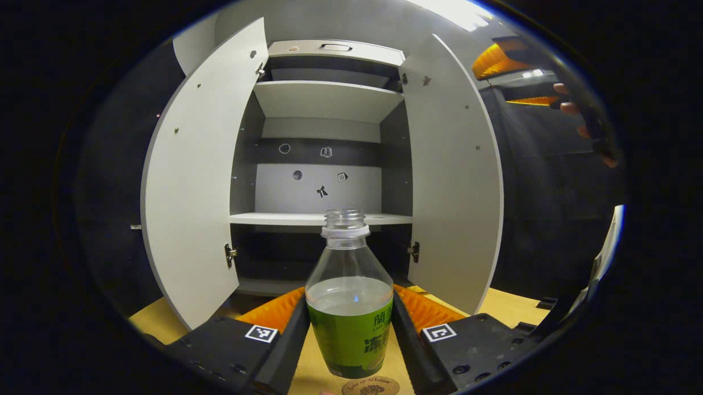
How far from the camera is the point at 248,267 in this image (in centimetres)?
47.2

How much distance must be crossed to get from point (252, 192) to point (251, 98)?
378 mm

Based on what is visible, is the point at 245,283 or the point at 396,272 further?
the point at 396,272

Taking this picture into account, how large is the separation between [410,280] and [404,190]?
0.306 meters

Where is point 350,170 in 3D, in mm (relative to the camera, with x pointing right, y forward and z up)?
(-3, 724, 124)

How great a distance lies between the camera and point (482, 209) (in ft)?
0.822

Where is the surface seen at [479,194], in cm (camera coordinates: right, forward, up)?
(22.0, 25.8, 0.6)

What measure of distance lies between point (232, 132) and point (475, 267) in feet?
1.994

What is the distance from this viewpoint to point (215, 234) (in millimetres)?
286

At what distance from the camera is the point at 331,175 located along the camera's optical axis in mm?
705

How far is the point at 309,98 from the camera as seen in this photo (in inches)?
21.30

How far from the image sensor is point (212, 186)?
0.937ft

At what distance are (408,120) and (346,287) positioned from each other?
545 mm

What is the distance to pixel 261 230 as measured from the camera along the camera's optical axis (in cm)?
60.6

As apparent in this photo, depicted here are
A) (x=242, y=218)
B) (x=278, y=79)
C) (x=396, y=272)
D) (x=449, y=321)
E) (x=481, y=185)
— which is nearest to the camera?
(x=449, y=321)

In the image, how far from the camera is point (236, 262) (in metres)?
0.375

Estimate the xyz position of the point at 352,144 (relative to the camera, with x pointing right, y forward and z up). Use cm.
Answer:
(0.6, 72.9, 25.2)

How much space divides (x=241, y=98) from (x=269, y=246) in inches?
22.56

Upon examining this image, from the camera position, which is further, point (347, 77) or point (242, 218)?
point (347, 77)

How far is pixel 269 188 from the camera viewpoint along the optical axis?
64.8cm

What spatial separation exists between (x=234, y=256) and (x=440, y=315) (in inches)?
18.25

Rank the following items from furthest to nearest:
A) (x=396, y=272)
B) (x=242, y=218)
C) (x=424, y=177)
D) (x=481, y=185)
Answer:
1. (x=396, y=272)
2. (x=424, y=177)
3. (x=242, y=218)
4. (x=481, y=185)

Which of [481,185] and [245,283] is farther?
[245,283]
